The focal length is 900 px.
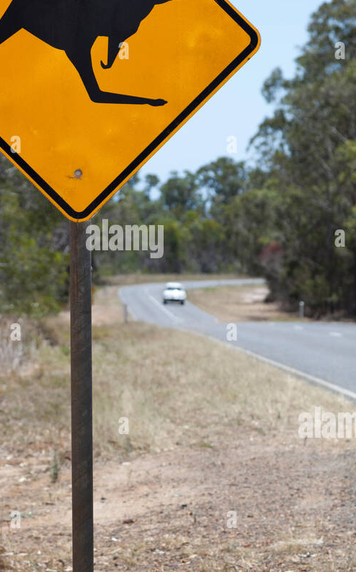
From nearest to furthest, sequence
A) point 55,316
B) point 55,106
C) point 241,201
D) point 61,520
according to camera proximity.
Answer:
point 55,106
point 61,520
point 55,316
point 241,201

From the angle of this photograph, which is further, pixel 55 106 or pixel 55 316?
pixel 55 316

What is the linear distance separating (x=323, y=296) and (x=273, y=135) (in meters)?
9.79

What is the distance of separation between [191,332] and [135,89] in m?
25.9

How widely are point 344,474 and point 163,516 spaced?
1.61 m

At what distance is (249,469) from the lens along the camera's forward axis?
7723 millimetres

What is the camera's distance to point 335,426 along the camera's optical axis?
9267mm

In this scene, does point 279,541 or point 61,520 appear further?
point 61,520

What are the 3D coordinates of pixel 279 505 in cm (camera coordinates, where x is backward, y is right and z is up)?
(-648, 72, -157)

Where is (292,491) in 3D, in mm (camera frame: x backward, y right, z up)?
(-6849, 859, -1550)

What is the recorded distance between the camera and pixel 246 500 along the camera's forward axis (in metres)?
6.67

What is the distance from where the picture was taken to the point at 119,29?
9.15 feet

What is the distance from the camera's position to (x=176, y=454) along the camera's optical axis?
28.7 ft

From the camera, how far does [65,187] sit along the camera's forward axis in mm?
2812

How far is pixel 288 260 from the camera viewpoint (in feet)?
160

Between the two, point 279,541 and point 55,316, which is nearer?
point 279,541

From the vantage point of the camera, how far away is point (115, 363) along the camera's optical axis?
16.6 m

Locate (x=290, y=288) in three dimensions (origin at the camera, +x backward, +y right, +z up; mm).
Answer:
(-48957, 6090, -111)

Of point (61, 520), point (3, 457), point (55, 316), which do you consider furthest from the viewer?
point (55, 316)

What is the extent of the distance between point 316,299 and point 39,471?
37.2m

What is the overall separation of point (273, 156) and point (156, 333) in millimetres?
22549

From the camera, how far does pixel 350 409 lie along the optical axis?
33.7 ft

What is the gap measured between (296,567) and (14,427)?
233 inches
